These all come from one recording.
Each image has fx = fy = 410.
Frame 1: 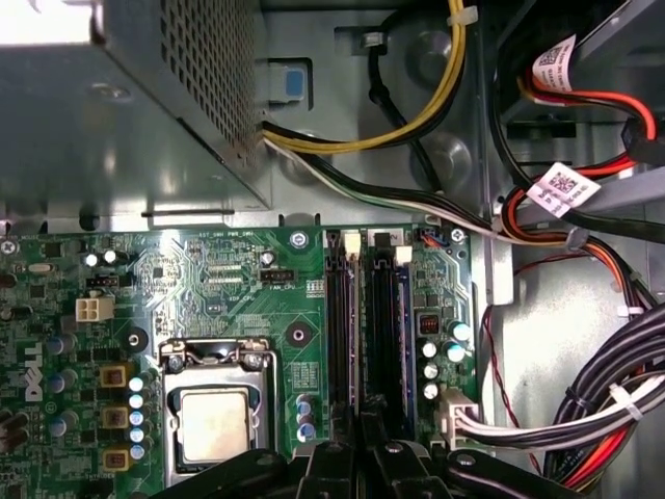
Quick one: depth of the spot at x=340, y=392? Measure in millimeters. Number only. 167
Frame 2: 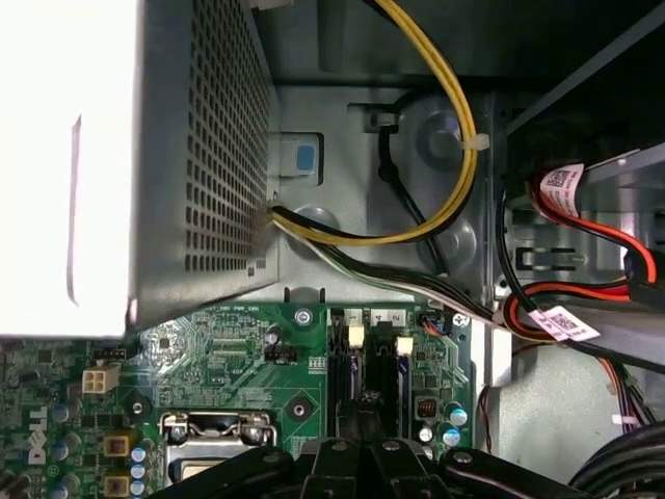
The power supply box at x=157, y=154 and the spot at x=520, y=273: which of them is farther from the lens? spot at x=520, y=273
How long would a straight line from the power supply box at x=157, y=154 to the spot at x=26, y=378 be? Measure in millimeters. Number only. 192
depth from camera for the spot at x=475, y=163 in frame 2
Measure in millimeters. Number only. 134
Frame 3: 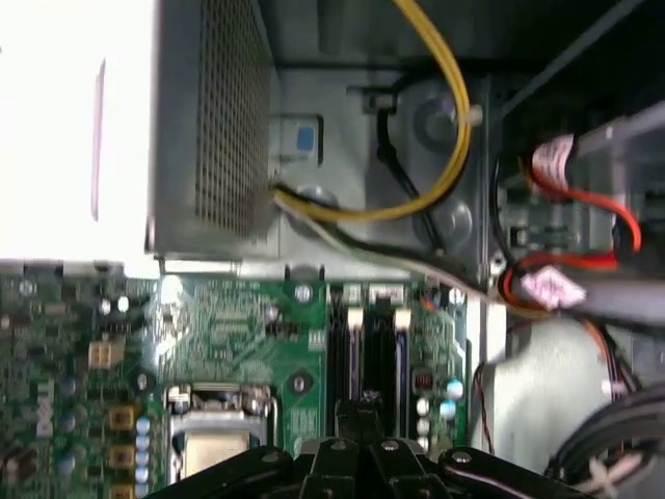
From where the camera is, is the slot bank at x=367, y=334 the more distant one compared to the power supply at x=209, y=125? Yes
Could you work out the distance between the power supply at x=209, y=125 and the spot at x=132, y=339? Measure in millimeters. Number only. 149
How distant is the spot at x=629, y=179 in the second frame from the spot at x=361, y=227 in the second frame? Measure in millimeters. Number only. 110
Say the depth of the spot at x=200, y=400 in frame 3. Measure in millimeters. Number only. 194
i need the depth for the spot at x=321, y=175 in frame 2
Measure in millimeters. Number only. 206
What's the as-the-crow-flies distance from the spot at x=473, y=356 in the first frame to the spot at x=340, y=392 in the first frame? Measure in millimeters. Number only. 63
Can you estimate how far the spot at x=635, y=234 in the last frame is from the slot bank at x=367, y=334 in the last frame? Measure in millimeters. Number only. 111
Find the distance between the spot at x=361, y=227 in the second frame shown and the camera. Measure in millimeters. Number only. 205
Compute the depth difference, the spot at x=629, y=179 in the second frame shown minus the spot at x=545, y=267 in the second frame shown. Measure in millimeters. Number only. -69
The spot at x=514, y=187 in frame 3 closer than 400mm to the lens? Yes
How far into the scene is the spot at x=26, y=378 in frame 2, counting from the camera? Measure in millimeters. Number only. 191
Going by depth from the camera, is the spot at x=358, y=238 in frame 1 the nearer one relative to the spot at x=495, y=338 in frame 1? Yes
